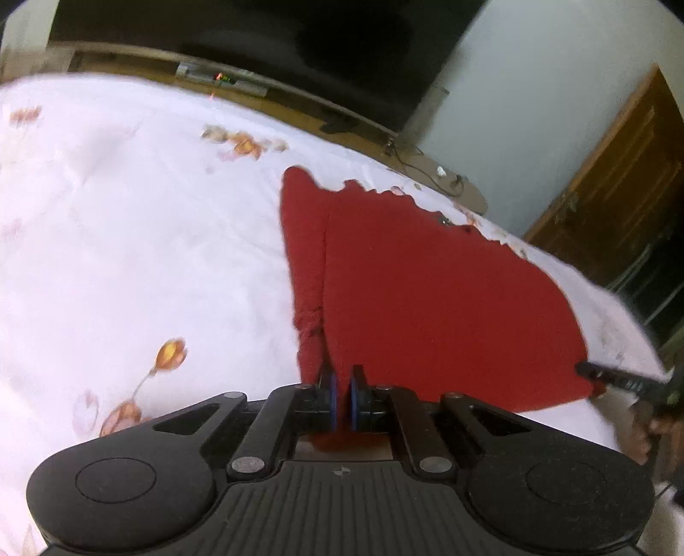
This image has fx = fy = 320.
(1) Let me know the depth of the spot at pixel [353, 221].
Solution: Somewhere near 25.7 cm.
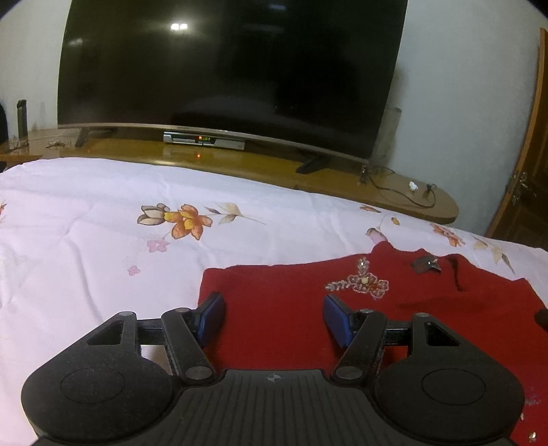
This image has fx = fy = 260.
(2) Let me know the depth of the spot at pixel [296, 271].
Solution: Somewhere near 19.9 cm.
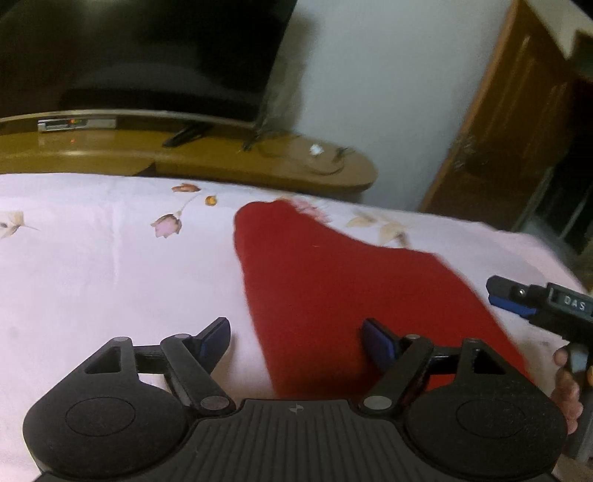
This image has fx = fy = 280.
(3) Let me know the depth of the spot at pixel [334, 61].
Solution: Somewhere near 85.4 cm.
